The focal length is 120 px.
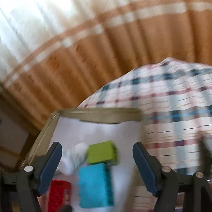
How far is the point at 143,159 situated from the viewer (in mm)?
76

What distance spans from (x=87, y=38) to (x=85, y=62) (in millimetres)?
107

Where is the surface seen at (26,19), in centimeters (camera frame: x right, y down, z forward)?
(-35.9, -41.4, 38.3)

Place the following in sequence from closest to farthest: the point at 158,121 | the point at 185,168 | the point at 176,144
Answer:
the point at 185,168 < the point at 176,144 < the point at 158,121

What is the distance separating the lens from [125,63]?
498 millimetres

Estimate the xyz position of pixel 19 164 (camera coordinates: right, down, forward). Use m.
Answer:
(-0.725, 0.496, 0.775)

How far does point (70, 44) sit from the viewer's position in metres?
0.44

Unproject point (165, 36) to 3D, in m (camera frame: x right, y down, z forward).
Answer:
(0.216, -0.247, 0.354)

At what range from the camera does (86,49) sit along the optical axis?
495mm

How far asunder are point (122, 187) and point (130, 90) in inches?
7.96

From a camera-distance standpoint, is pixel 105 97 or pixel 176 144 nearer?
pixel 176 144

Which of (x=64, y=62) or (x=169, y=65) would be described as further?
(x=64, y=62)

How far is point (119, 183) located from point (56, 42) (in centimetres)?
62.7

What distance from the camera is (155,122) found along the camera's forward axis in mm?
208

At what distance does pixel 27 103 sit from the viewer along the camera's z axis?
81.3 centimetres

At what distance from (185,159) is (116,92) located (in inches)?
8.11

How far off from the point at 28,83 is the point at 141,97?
779 millimetres

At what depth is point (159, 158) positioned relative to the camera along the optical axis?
16.6 cm

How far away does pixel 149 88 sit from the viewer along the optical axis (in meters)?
0.26

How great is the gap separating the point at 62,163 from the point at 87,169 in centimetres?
3.6

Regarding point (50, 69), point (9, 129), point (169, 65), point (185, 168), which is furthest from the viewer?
point (9, 129)

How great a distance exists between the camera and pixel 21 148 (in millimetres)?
1115

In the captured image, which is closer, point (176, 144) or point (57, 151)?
point (57, 151)
